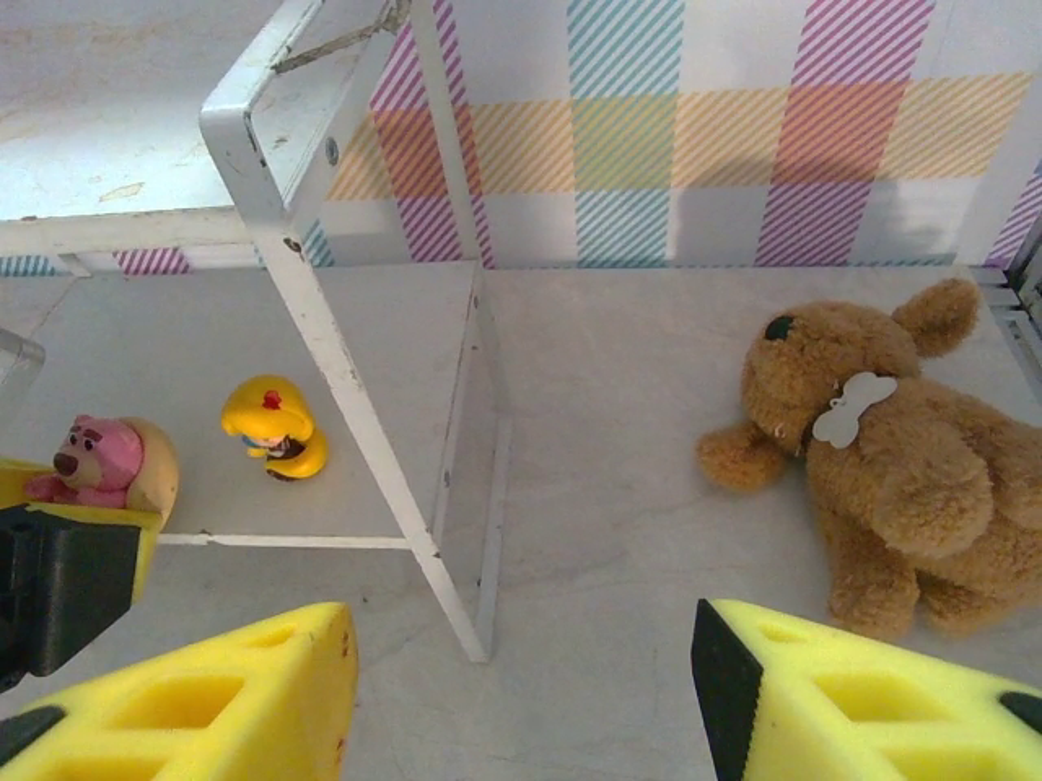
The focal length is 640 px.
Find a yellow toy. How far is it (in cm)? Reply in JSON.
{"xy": [266, 410], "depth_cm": 27.8}
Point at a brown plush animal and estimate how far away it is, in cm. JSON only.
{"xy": [928, 505], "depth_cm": 30.4}
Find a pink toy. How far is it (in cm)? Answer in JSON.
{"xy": [100, 459], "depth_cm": 27.4}
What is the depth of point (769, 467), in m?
0.453
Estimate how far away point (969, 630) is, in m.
0.374
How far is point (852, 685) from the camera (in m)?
0.070
